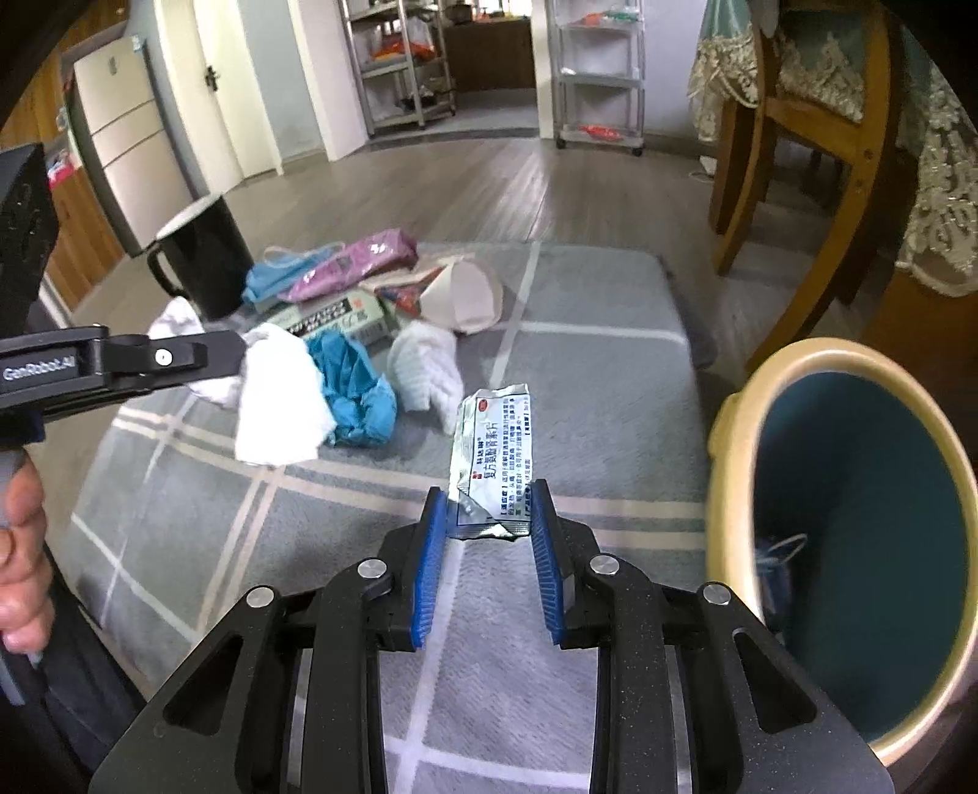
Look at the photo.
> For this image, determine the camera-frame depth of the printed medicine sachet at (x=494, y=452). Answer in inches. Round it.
5in
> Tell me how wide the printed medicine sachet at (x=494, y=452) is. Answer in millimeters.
28mm
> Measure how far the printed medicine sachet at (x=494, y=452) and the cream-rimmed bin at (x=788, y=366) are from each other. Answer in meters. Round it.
0.17m
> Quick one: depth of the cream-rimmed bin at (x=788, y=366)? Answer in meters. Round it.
0.16m
